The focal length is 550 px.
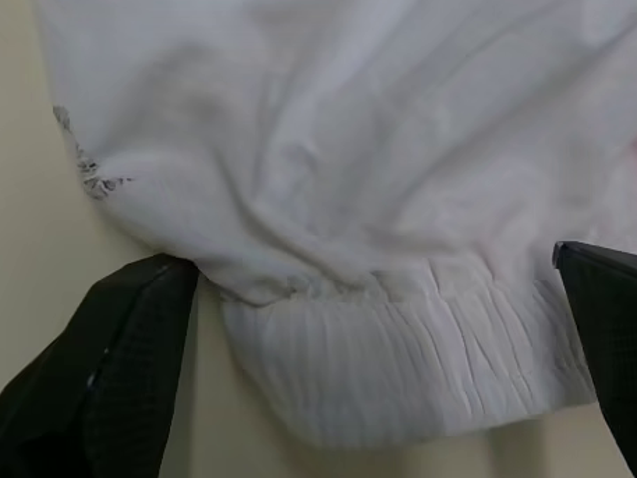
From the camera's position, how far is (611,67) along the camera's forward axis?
105 mm

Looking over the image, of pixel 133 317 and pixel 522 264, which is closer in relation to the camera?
pixel 133 317

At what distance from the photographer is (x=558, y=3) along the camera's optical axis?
0.10 metres

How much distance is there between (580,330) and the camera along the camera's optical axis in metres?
0.09

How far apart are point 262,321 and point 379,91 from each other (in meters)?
0.04

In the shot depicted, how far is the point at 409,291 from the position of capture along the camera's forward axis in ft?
0.32

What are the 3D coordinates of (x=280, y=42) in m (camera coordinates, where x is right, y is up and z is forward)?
(-0.006, 0.033, 0.090)

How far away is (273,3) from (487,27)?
0.04m

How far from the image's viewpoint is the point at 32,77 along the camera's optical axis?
91 mm

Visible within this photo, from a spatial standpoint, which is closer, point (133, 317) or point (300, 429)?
point (133, 317)

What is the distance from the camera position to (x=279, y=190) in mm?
90

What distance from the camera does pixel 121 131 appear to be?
3.43 inches

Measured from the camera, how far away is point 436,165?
98mm

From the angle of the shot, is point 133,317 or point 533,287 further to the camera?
point 533,287

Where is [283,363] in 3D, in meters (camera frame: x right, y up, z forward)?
(-0.006, -0.022, 0.098)

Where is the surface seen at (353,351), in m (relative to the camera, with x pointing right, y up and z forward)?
(0.006, -0.019, 0.094)

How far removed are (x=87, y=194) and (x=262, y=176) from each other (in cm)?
3.1

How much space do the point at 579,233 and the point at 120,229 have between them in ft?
0.29

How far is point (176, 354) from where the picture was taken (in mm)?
84
